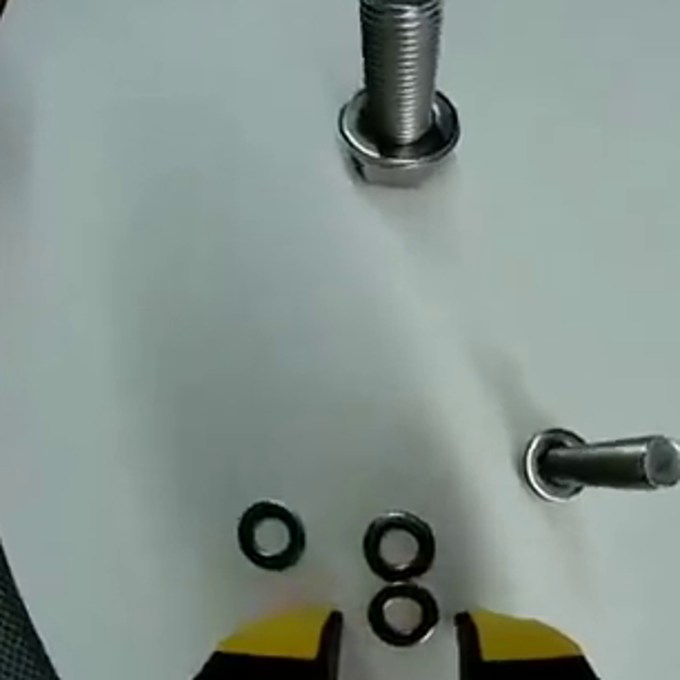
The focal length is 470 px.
Prompt: Before I do anything, I need to know how wide the washer at <267, 512> is. Use millimetres. Tell me briefly.
Response: 20 mm

